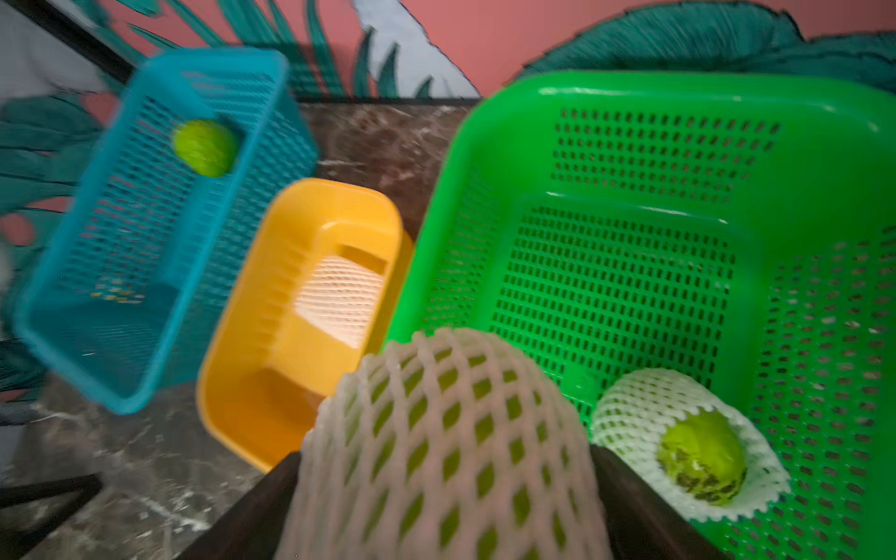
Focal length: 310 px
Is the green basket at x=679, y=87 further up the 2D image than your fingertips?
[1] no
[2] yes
2
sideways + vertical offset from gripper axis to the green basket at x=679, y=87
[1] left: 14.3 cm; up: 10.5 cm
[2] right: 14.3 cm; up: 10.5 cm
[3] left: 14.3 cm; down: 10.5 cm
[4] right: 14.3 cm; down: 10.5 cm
2
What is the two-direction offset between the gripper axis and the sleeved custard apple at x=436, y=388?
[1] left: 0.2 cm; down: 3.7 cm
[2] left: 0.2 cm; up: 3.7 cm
2
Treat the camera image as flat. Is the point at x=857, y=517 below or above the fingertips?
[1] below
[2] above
1
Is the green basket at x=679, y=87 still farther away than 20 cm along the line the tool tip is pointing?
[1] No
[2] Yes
1
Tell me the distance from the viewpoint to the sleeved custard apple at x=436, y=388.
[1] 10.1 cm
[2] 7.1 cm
2
